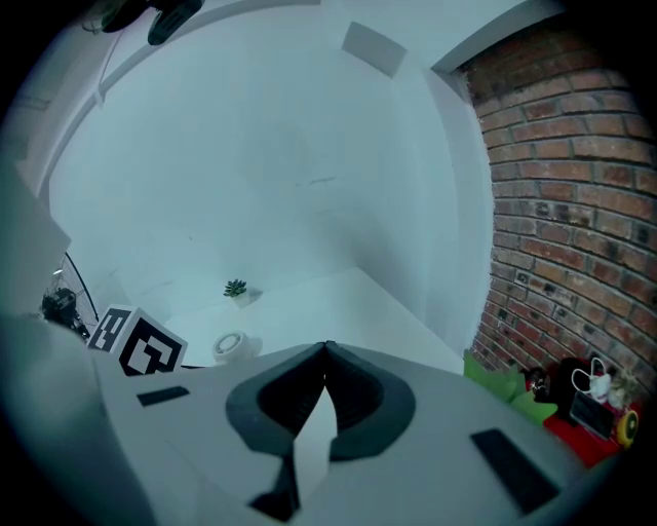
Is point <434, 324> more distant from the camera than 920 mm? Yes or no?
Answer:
no
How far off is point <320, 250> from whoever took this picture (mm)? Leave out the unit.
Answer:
494
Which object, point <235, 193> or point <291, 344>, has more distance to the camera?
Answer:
point <235, 193>
